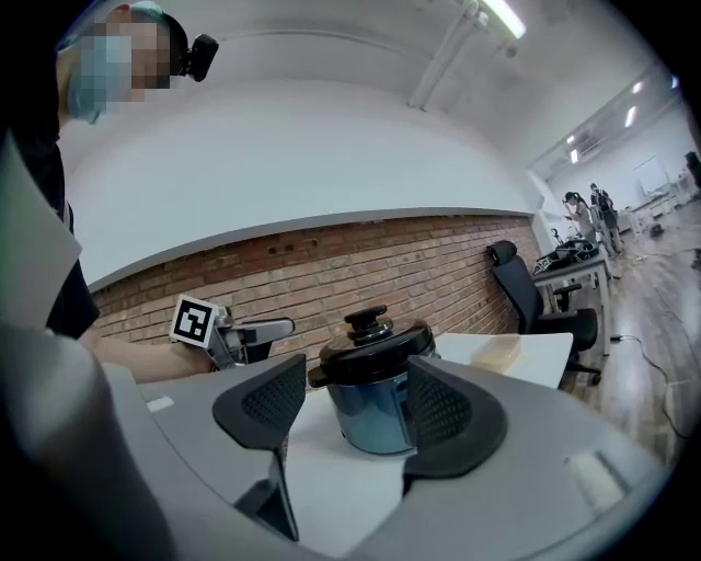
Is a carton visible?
no
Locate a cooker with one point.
column 378, row 409
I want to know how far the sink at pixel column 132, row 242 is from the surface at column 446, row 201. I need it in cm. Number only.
no sink visible
